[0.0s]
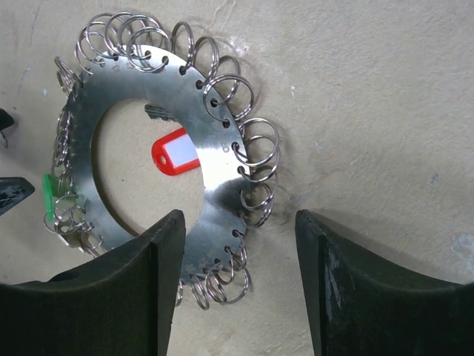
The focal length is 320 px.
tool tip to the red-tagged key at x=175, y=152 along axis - 3.9 cm
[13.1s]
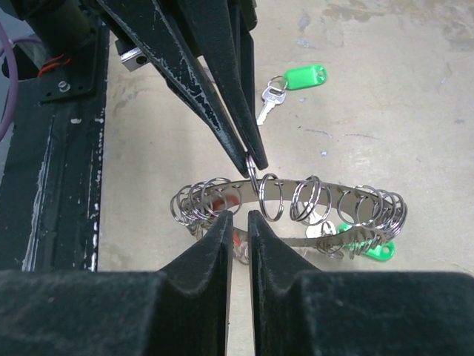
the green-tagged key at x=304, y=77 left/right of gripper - right
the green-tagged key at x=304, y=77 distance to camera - 35.0 cm
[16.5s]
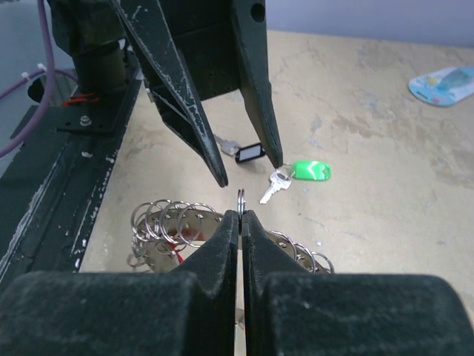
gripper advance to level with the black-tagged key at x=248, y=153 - 19.0 cm
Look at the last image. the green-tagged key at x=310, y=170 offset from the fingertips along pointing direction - 16.9 cm
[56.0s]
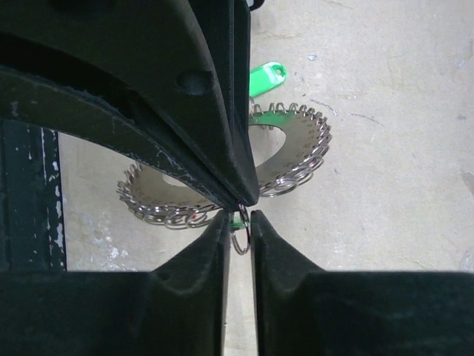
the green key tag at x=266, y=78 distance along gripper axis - 16.4 cm
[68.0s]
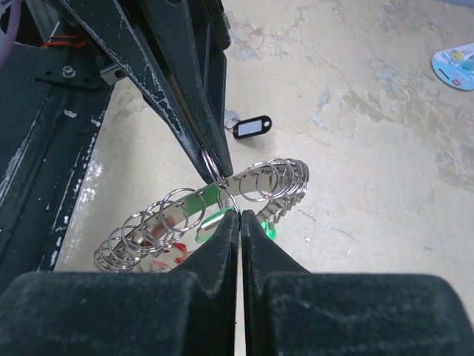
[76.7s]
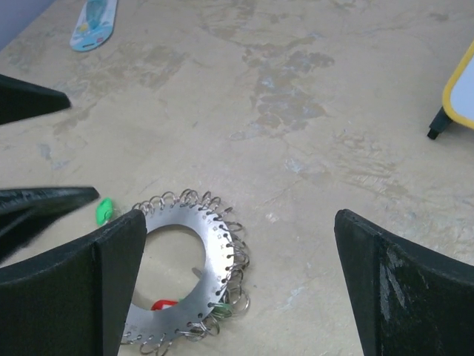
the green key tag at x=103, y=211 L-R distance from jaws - left by 15.5 cm
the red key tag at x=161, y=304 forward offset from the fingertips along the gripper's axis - 1.7 cm
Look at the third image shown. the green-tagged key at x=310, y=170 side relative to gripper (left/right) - right
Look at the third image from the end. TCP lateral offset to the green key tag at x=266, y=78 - right by 2.2 cm
